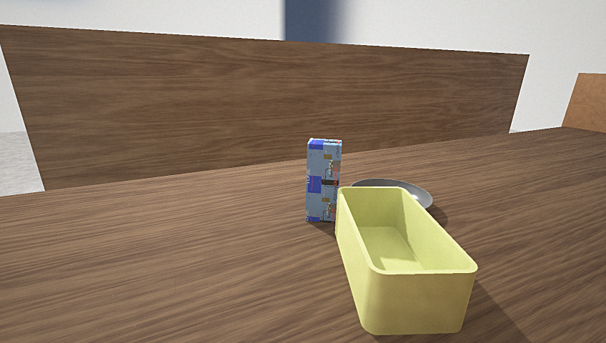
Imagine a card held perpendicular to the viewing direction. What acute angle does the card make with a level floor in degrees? 70 degrees.
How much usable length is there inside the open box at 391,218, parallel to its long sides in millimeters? 169mm.
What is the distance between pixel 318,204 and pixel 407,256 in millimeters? 139mm.
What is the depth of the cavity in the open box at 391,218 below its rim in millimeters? 61mm.
